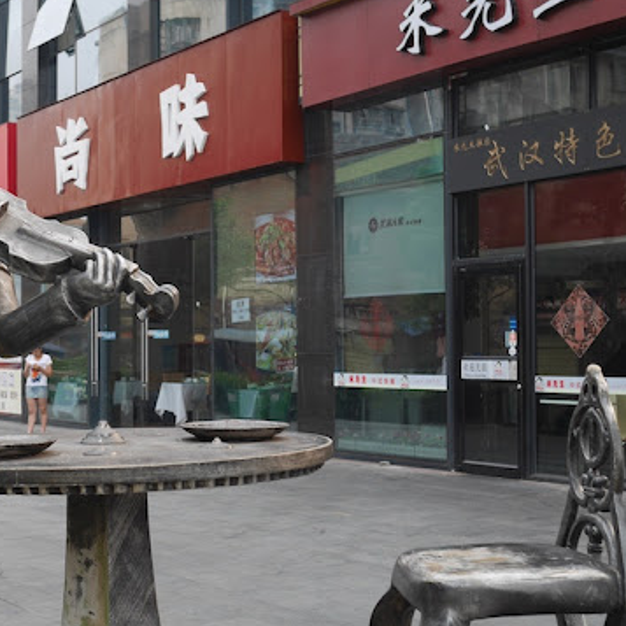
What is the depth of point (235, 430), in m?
3.059
